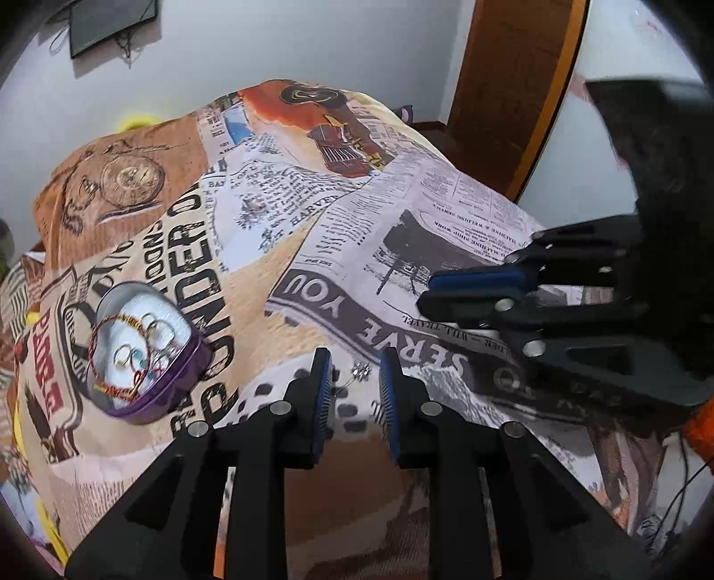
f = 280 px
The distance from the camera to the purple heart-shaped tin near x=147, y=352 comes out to 14.1 cm.
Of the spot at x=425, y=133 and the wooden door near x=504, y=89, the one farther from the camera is the spot at x=425, y=133.
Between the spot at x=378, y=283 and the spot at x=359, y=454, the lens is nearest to the spot at x=359, y=454.
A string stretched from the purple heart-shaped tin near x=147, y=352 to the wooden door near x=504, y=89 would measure 209.7 cm.
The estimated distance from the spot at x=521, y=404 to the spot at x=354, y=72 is 171.2 cm.
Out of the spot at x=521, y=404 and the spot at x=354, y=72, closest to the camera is the spot at x=521, y=404.
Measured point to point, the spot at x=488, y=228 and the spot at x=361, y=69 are 155.5 cm apart.
